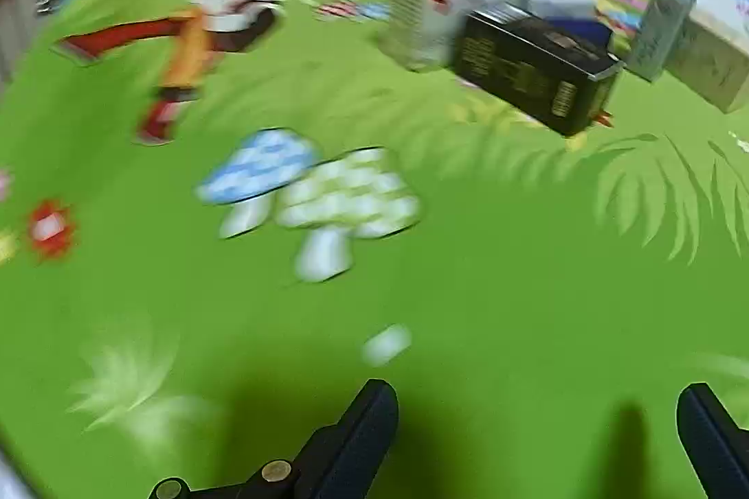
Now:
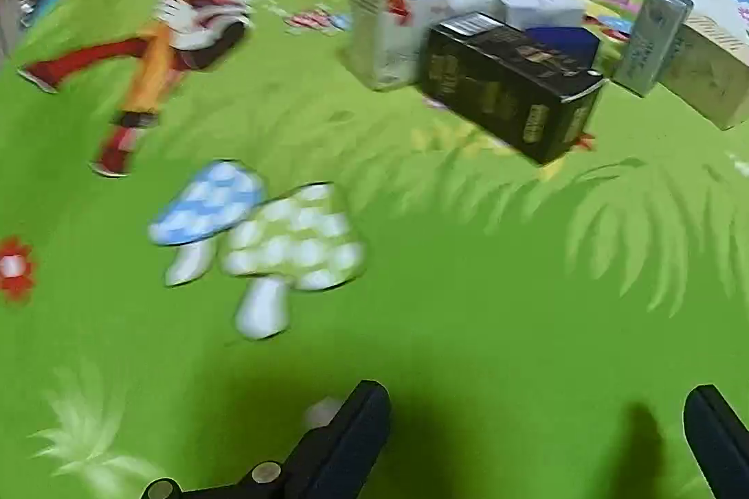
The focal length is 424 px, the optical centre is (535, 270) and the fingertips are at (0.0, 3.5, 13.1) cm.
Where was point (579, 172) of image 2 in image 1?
[601, 144]
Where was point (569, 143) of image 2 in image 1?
[592, 119]
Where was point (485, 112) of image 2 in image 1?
[517, 90]
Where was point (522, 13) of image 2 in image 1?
[541, 5]
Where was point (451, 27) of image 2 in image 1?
[484, 14]
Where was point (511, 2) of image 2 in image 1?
out of view
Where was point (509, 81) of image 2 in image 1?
[540, 62]
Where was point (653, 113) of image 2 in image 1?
[661, 97]
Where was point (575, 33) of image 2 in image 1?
[589, 24]
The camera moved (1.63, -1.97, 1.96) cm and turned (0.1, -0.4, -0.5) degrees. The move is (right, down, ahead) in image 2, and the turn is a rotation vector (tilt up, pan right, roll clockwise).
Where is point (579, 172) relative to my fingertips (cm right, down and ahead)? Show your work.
In image 1: (601, 144)
Lens distortion: too large to triangulate
Estimated depth ≈ 19.8 cm
Right of the camera = (x - centre x) × depth / focal length = (579 - 535) × 19.8 / 424 = 2.1 cm
Down from the camera = (y - centre y) × depth / focal length = (172 - 270) × 19.8 / 424 = -4.6 cm
From the fingertips = (right, down, depth) - fingertips = (2.1, -4.6, 19.8) - (0.0, 3.5, 13.1) = (2.1, -8.1, 6.7) cm
If I closed now, would that point be between the fingertips? no
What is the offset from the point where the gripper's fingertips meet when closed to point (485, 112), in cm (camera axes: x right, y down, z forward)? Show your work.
In image 1: (517, 90)
Lens distortion: small
Corrected for the turn = (517, 90) rotated by (-0.1, 0.4, 0.5) degrees = (522, 91)
Disparity in x = 522 - 485 = 37 px
Pixels from centre = 522 - 535 = -13 px
Depth = (focal length × move right - pixels from centre × move ahead) / disparity = (424 × 1.63 - (-13) × 1.96) / 37 = (691.12 - (-25.48)) / 37 = 716.6 / 37 = 19.4 cm
Right of the camera ≈ -2.4 cm
Down from the camera ≈ -7.6 cm
From the fingertips = (right, down, depth) - fingertips = (-2.4, -7.6, 19.4) - (0.0, 3.5, 13.1) = (-2.4, -11.1, 6.3) cm
If I closed now, would that point be between the fingertips? no
